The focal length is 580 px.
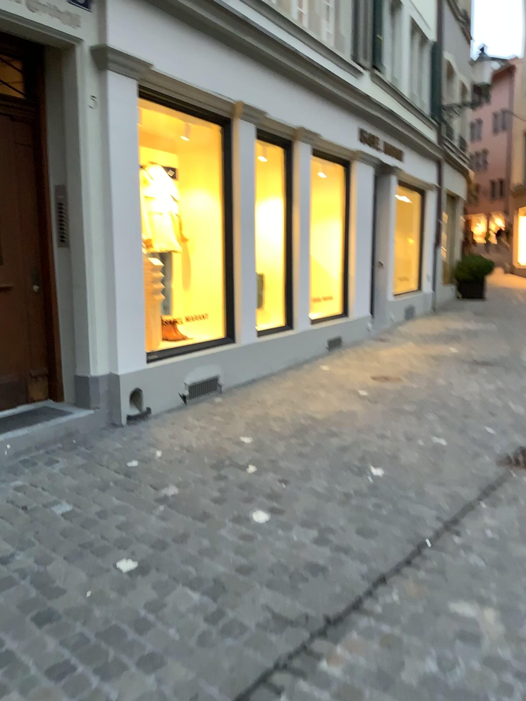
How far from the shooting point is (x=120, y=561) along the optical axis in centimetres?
255

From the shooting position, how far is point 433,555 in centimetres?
261

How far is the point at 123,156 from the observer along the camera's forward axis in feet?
14.1

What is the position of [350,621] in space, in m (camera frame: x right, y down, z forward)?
(0.33, 1.04, 2.17)

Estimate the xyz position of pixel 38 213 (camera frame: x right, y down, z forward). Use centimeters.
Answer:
(-170, -98, 443)

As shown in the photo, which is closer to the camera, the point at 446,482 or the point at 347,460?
the point at 446,482

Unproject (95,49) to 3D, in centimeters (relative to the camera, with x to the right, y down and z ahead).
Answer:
(-117, -207, 410)

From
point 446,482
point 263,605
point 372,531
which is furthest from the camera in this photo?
point 446,482

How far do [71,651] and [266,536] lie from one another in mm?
1041

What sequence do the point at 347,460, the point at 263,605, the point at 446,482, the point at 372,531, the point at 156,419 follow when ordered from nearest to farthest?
the point at 263,605 < the point at 372,531 < the point at 446,482 < the point at 347,460 < the point at 156,419

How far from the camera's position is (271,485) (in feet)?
11.1

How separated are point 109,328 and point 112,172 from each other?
3.77 feet

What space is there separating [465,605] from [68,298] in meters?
3.45

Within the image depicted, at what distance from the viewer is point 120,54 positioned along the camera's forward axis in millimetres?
4203

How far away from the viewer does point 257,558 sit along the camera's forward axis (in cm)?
258

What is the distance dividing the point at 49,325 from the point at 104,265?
691 millimetres

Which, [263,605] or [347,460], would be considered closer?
[263,605]

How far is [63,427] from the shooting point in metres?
4.10

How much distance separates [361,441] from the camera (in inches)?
163

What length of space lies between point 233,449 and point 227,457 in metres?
0.16

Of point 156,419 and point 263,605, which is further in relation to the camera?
point 156,419

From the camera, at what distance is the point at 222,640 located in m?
2.06

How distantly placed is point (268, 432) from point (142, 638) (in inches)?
90.5
